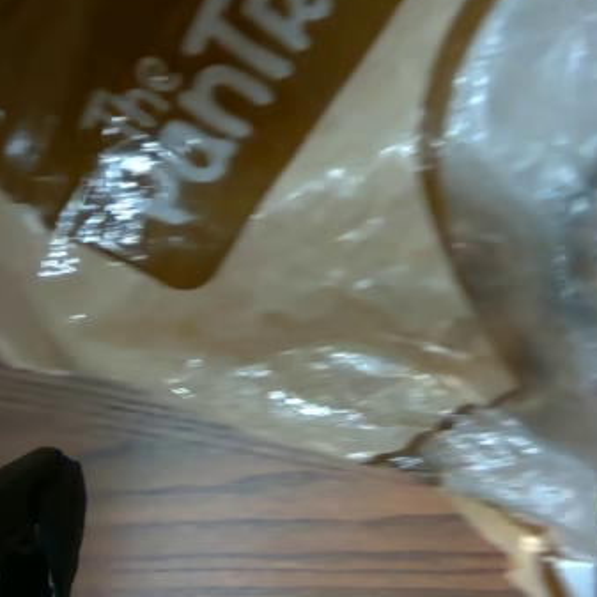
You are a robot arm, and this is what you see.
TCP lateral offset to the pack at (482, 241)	29 mm right.
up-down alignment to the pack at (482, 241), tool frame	28 mm up.
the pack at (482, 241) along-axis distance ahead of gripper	36 mm.
